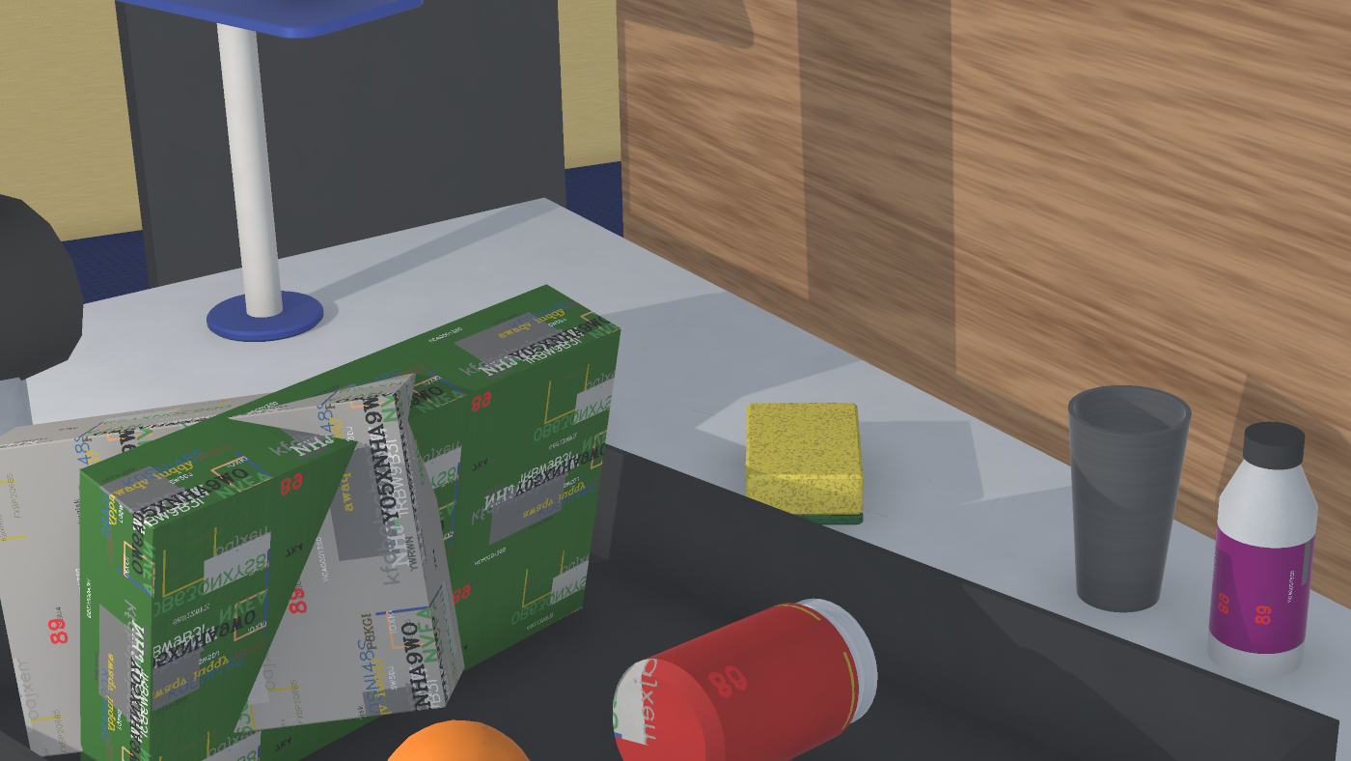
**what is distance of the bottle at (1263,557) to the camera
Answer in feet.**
Its depth is about 3.8 ft.

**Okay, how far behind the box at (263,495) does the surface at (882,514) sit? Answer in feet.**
1.1 ft farther.

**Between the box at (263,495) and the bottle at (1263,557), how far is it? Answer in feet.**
About 1.7 ft apart.

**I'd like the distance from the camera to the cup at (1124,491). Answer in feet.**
I'd say 4.0 ft.

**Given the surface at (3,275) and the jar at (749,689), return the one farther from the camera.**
The surface at (3,275) is the farther one.

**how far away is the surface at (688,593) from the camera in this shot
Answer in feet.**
Depth: 4.2 ft.

